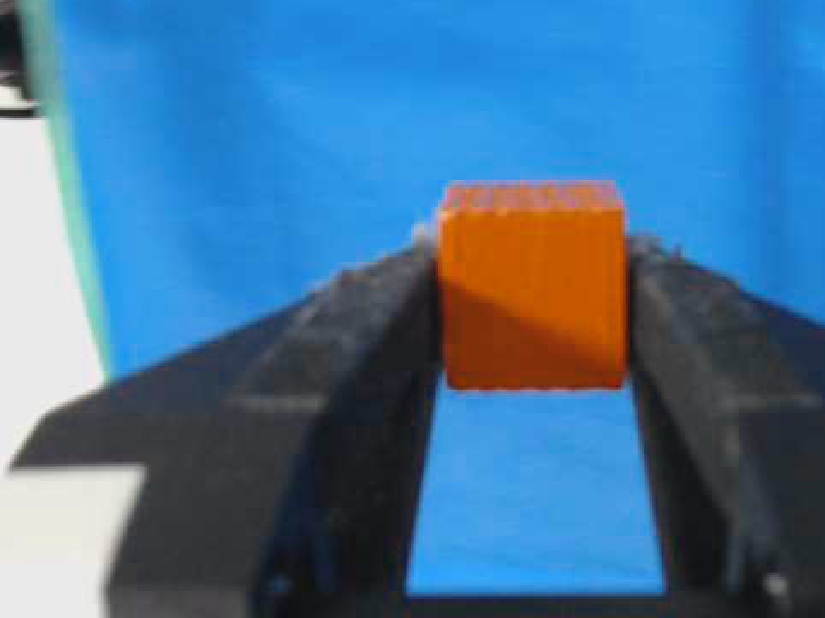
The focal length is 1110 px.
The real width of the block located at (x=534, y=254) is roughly 24 mm.
